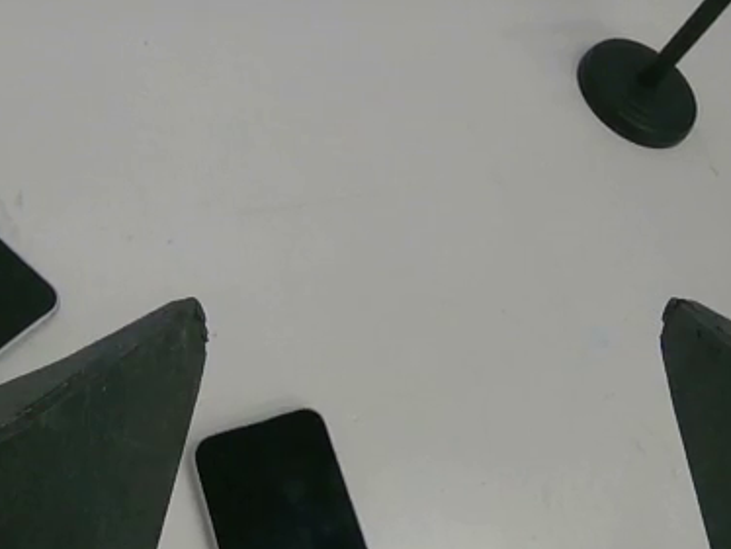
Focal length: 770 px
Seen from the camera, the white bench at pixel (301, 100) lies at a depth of 534 mm.
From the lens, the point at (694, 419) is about 127 mm away.
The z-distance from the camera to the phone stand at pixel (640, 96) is 623 mm.
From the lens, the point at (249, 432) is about 414 mm away.
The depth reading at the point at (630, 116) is 608 mm.
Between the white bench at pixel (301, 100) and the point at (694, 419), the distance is 443 mm.
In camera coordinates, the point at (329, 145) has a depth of 522 mm.
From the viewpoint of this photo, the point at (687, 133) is 630 mm away.
